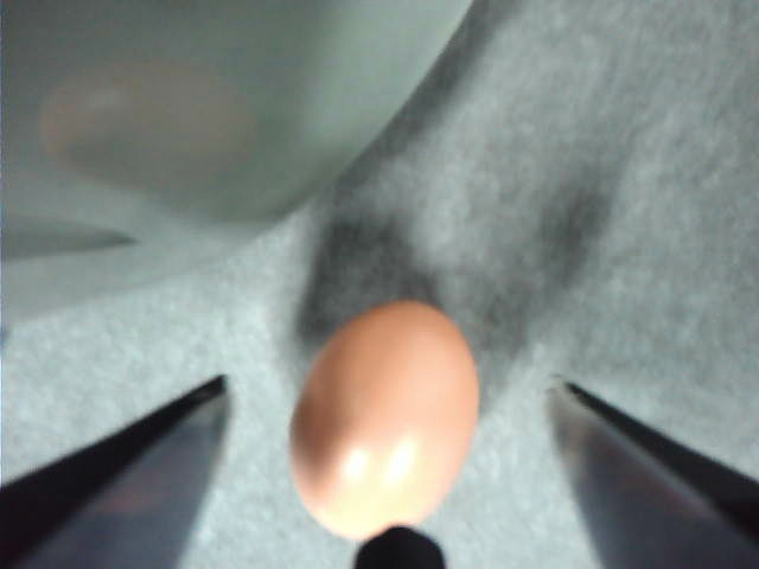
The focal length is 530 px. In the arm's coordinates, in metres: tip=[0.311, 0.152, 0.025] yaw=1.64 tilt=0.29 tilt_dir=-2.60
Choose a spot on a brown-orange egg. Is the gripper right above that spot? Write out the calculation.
Brown-orange egg: at (386, 417)
Where the gripper would land: (388, 386)
Offset right in the image ≈ 0.002 m
Offset up in the image ≈ -0.002 m
Image right, in the arm's axes = (cos(yaw), sin(yaw)) = (cos(1.64), sin(1.64)) = (-0.069, 0.998)
Image up, in the arm's axes = (-sin(yaw), cos(yaw)) = (-0.998, -0.069)
Move = offset right × image right + offset up × image up = 0.002 × (-0.069, 0.998) + (-0.002) × (-0.998, -0.069) = (0.002, 0.002) m
Goal = tip + move = (0.311, 0.152) + (0.002, 0.002) = (0.313, 0.154) m
Length of the move = √(0.002² + 0.002²) = 0.003 m
Lined up (within 0.02 m)? 0.003 < 0.02, so yes
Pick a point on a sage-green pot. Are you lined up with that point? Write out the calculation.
Sage-green pot: at (215, 107)
Where the gripper would land: (388, 386)
Offset right in the image ≈ -0.007 m
Offset up in the image ≈ 0.052 m
Image right, in the arm's axes = (cos(yaw), sin(yaw)) = (cos(1.64), sin(1.64)) = (-0.069, 0.998)
Image up, in the arm's axes = (-sin(yaw), cos(yaw)) = (-0.998, -0.069)
Move = offset right × image right + offset up × image up = -0.007 × (-0.069, 0.998) + 0.052 × (-0.998, -0.069) = (-0.051, -0.011) m
Goal = tip + move = (0.311, 0.152) + (-0.051, -0.011) = (0.260, 0.141) m
Length of the move = √((-0.051)² + (-0.011)²) = 0.052 m
Lined up (within 0.02 m)? 0.052 ≥ 0.02, so no
